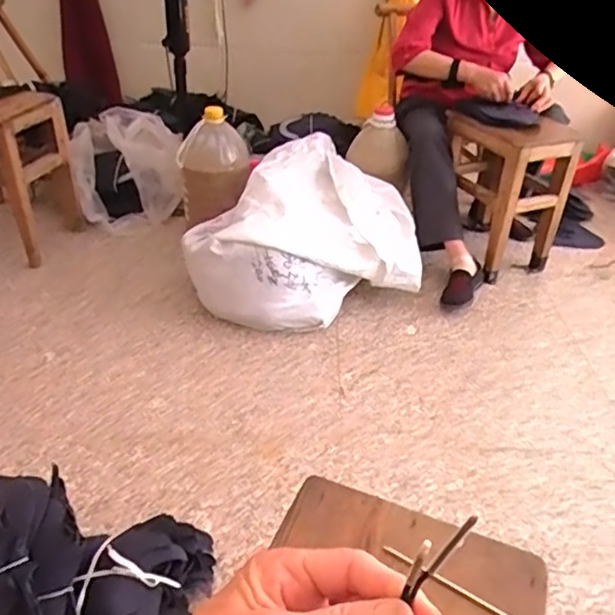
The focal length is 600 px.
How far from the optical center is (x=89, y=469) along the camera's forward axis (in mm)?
1105

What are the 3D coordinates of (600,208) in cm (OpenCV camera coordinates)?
(101.5, -34.3, 207.6)

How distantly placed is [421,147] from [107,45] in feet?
3.961

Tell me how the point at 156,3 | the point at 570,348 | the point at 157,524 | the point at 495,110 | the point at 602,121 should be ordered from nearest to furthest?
the point at 157,524 → the point at 570,348 → the point at 495,110 → the point at 602,121 → the point at 156,3

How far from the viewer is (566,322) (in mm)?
1549

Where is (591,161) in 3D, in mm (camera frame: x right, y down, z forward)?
(1059, -546, 2234)

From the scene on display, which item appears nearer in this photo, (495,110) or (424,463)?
(424,463)

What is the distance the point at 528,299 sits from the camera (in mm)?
1630

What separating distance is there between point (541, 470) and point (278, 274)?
2.261ft

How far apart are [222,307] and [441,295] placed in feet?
1.941

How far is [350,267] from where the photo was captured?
4.743 ft

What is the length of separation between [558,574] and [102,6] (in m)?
2.191

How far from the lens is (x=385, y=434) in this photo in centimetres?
121.1

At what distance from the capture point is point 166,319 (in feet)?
4.801

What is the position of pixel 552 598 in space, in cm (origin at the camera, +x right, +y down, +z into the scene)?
(38.2, 45.2, 93.1)

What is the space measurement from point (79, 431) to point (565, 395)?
1031 mm

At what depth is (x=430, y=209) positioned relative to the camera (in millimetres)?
1671

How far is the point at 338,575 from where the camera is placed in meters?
0.275

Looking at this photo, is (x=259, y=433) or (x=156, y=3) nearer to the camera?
(x=259, y=433)

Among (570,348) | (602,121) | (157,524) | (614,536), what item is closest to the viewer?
(157,524)

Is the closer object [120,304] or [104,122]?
[120,304]

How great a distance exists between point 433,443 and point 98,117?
1289 mm

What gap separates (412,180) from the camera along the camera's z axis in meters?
1.696
